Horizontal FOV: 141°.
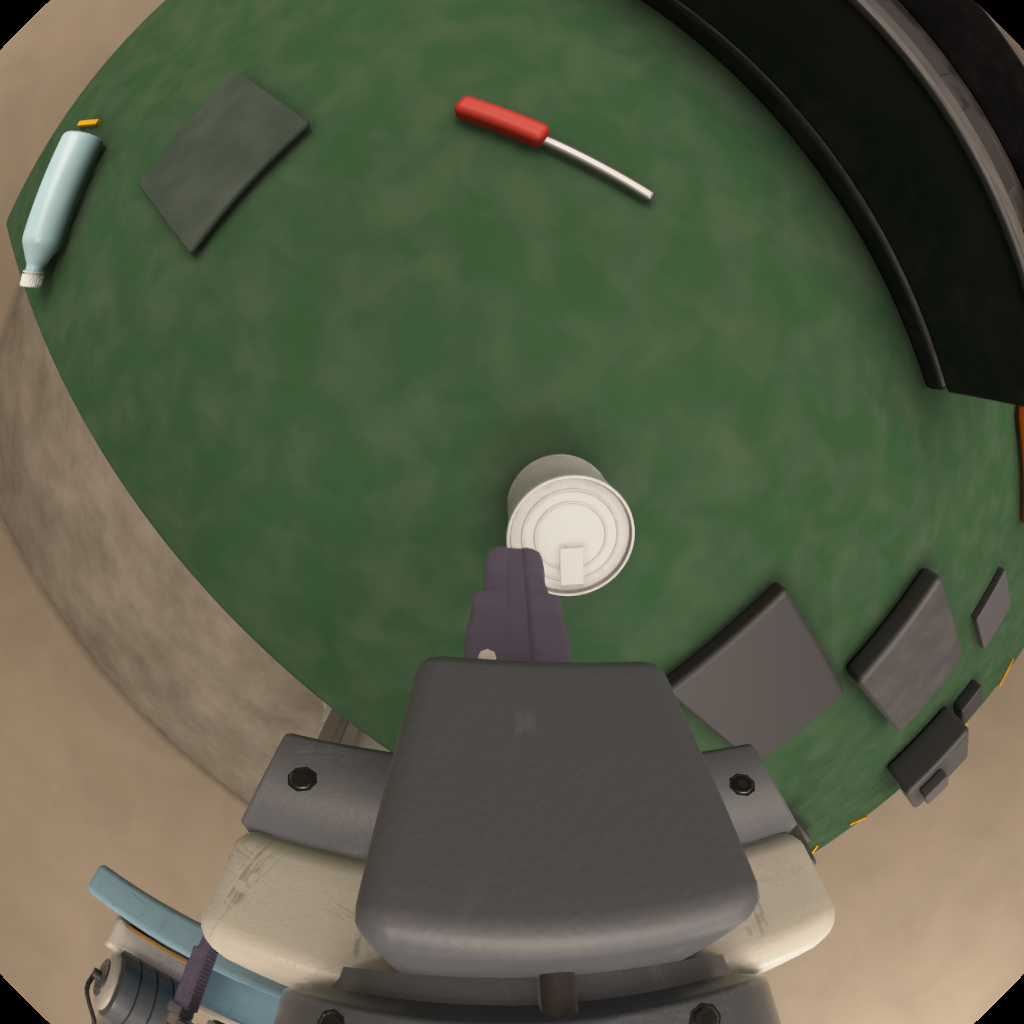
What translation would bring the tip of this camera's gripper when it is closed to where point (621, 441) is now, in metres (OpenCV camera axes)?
(0.075, -0.071, 0.112)

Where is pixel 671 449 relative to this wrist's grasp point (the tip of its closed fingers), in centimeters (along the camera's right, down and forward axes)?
(11.4, -6.7, 11.3)

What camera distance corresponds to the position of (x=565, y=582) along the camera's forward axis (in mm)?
242

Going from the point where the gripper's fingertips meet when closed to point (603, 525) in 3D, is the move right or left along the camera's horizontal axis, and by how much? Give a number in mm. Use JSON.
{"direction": "right", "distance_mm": 52}

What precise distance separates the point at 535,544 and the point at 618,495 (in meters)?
0.05

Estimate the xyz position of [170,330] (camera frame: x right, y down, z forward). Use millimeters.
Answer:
(-288, -153, 243)

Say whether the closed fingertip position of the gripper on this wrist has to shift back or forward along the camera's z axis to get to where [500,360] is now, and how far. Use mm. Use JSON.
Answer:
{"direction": "forward", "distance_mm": 95}

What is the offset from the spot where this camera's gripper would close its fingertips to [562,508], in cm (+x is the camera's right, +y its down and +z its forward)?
(2.8, -2.4, 6.3)

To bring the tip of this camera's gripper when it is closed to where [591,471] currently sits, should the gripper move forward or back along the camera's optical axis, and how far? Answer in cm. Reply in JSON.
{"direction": "forward", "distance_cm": 8.0}

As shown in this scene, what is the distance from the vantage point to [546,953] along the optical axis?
1.7cm

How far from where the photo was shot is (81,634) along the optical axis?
1.25 meters

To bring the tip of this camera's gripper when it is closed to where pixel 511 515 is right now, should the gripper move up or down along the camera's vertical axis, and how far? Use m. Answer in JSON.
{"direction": "up", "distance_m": 0.020}

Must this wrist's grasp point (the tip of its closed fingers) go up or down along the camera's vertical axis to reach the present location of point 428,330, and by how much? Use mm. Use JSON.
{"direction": "up", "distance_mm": 143}

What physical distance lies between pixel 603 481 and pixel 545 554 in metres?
0.05

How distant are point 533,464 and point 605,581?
9.2 centimetres

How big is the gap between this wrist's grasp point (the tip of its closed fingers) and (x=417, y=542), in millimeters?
152

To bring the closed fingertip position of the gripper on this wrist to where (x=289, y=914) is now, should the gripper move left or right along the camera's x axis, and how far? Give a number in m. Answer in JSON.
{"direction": "left", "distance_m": 0.026}

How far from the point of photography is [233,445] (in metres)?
0.28

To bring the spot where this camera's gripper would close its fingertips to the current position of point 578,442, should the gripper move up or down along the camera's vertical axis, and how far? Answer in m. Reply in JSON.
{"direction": "up", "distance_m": 0.069}

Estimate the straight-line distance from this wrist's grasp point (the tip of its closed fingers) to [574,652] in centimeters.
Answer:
19.9
